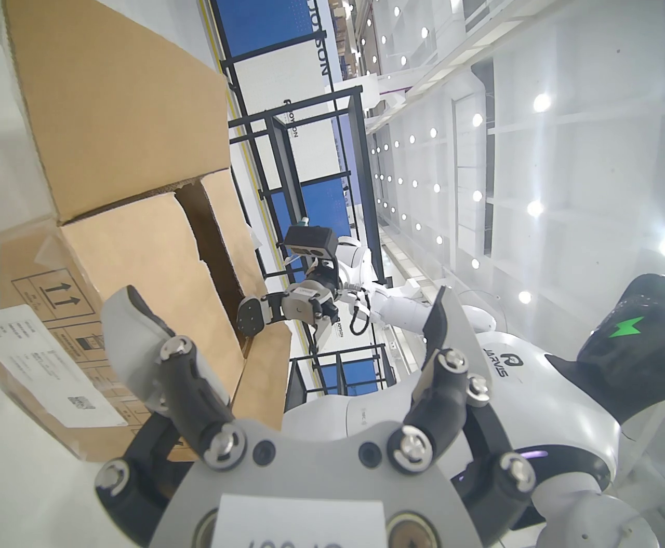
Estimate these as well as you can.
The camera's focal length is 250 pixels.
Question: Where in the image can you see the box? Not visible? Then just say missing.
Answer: 130,131

